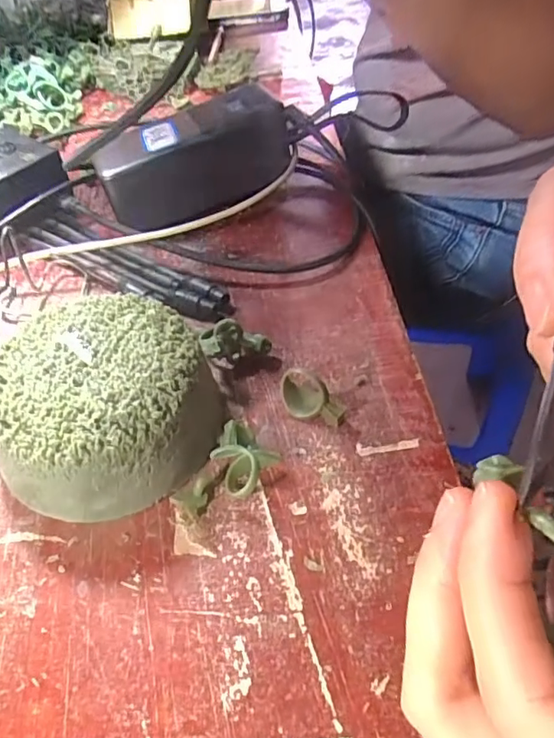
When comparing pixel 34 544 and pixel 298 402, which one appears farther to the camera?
pixel 298 402

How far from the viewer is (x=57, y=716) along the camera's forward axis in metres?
0.17

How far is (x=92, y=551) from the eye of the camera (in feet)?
0.71

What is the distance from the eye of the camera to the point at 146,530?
22.4cm

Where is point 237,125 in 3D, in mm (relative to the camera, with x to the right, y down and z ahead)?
(-28, -162, 379)

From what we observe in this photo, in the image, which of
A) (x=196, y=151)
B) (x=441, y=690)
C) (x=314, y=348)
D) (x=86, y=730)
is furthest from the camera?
(x=196, y=151)

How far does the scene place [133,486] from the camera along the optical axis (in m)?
0.22

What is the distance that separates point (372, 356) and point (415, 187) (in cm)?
42.4

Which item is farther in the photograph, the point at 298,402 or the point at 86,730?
the point at 298,402

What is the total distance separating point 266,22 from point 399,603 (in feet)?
2.34

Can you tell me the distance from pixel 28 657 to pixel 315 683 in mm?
107

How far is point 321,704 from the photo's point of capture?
0.17 m

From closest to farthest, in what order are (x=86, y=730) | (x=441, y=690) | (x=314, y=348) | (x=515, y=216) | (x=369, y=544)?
1. (x=441, y=690)
2. (x=86, y=730)
3. (x=369, y=544)
4. (x=314, y=348)
5. (x=515, y=216)

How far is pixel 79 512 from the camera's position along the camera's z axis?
0.22 meters

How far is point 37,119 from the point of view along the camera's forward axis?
0.50 m

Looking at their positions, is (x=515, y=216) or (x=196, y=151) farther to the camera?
(x=515, y=216)

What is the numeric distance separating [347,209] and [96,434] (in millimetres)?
273

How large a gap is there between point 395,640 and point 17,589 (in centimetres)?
15.1

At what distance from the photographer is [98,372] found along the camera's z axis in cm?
23.0

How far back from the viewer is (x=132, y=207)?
377 millimetres

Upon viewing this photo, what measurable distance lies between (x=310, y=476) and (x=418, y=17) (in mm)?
333

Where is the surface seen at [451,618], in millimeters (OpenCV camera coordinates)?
(39, 57, 120)

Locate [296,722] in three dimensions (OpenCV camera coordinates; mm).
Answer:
(7, 119, 171)
